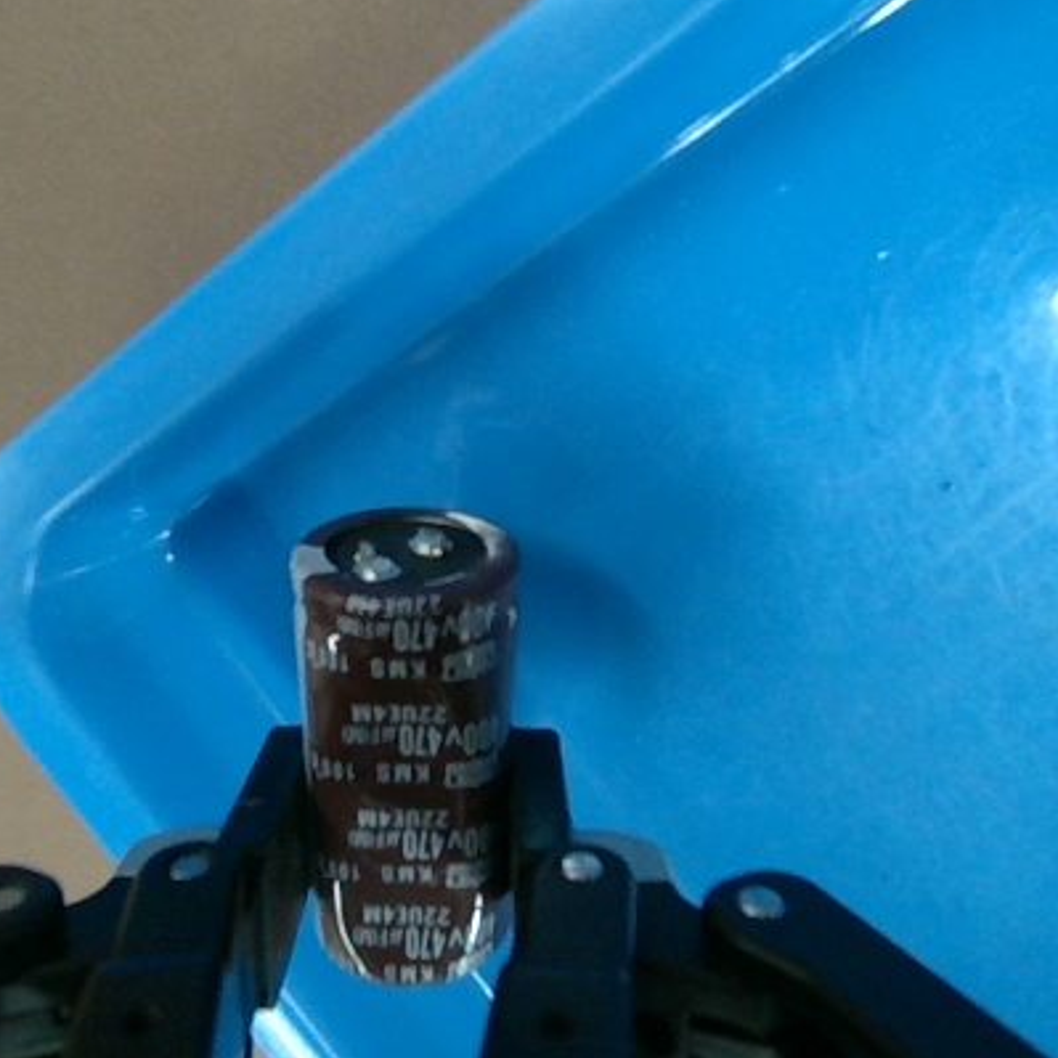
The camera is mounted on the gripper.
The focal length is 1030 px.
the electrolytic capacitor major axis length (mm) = 65
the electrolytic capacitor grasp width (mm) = 27
